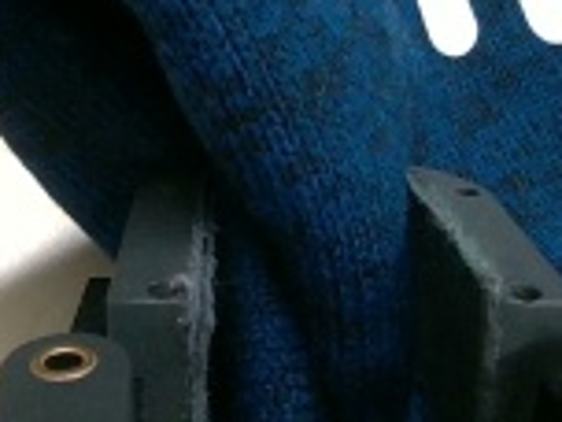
Prompt: Depth difference? the blue knit at [486, 131] vs. the surface at [356, 412]. [cm] Answer in a sentence.
Response: From the viewpoint, the blue knit at [486, 131] is farther than the surface at [356, 412] by approximately 5.3 centimeters.

Prompt: What distance is there between the blue knit at [486, 131] and the surface at [382, 9] in cm? Answer in a sentence.
Response: The real-world distance between the blue knit at [486, 131] and the surface at [382, 9] is approximately 4.7 centimeters.

Prompt: Can you tell how far the surface at [282, 272] is from the camera in cm? Answer in a sentence.
Response: Along the camera's viewing axis, the surface at [282, 272] is 9.5 centimeters out.

Prompt: Are the camera and the surface at [68, 42] less than 7 centimeters apart?
Response: no

Prompt: Need depth of the surface at [345, 416] from the camera. [cm] Answer in a sentence.
Response: The camera is separated from the surface at [345, 416] by 9.6 centimeters.

Prompt: Need depth of the surface at [382, 9] from the camera. [cm] Answer in a sentence.
Response: The camera is separated from the surface at [382, 9] by 11.0 centimeters.

Prompt: How far back from the lens is the surface at [256, 146] in cm? Tell me briefly.
Response: The depth at the surface at [256, 146] is 8.7 centimeters.

Prompt: Tell me the distance from the viewpoint to the surface at [297, 246]. [cm] Answer in a sentence.
Response: The image puts the surface at [297, 246] at a depth of 9.1 centimeters.

